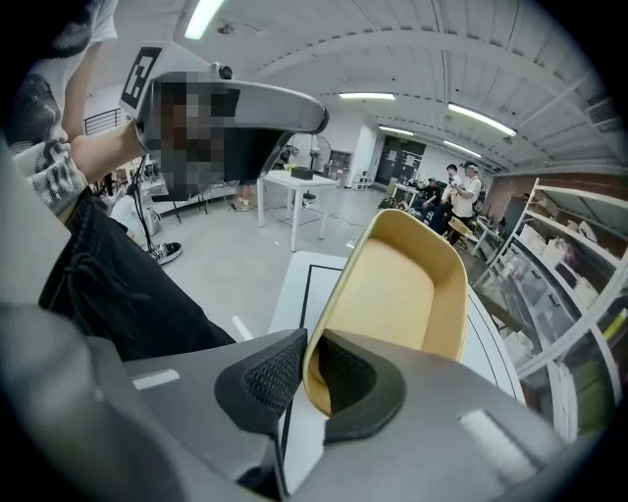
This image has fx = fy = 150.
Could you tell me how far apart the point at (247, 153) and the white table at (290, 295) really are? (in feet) 0.9
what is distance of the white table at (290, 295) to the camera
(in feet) 1.0
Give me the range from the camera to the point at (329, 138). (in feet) 15.7
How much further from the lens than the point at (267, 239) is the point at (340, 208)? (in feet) 4.5
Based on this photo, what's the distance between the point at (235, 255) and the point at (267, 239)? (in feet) 1.5
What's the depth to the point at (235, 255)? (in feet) 5.1
